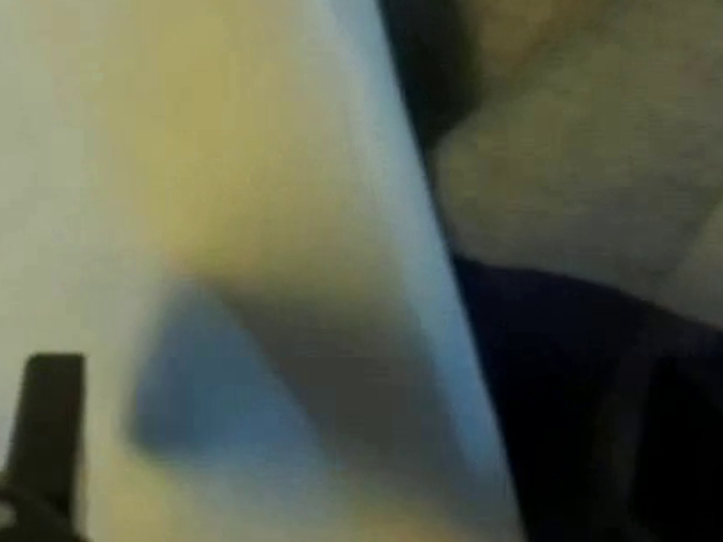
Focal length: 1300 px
Estimate the camera's range to the spot at pixel (492,121).
1) 275 millimetres
2) 173 millimetres
2) 173 millimetres
For this image, determine the depth of the spot at pixel (125,526).
1) 185 millimetres
2) 363 millimetres
1) 185 millimetres
In the actual world, the spot at pixel (125,526) is how far from the spot at pixel (363,105)?
1) 32 millimetres
2) 69 millimetres
2) 69 millimetres
Does the spot at pixel (176,75) lie beyond 72 millimetres of the camera?
1) Yes
2) No
1) Yes
Which object lies further away from the lens, the spot at pixel (476,255) or the spot at pixel (59,372)?
1) the spot at pixel (59,372)
2) the spot at pixel (476,255)
2) the spot at pixel (476,255)
Report the depth value at the spot at pixel (363,105).
1) 169 millimetres
2) 301 millimetres
1) 169 millimetres
Please determine how far apart the spot at pixel (176,75) and the spot at pixel (452,377) are.
1) 31 millimetres
2) 18 millimetres
3) 10 millimetres
4) 55 millimetres
4) 55 millimetres
Along the viewing direction, how far away is the spot at pixel (452,377)?
1) 317 millimetres
2) 169 millimetres
3) 90 millimetres
2) 169 millimetres
